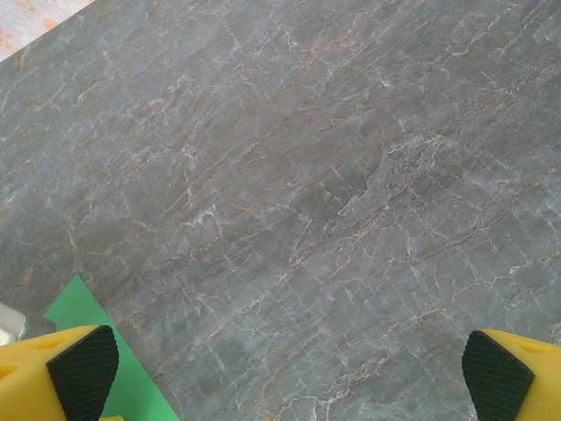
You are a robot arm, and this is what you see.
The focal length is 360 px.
Prompt: depth of the surface at [248, 344]
Response: 0.265 meters

Prompt: Camera-to-surface at [219, 384] range?
Response: 0.263 meters

Prompt: Compared with the surface at [105, 73], is the surface at [559, 262] farther from the camera? (yes/no)
Response: no

Prompt: How much more distant than the surface at [255, 394] is the surface at [160, 197]?
Response: 0.084 meters

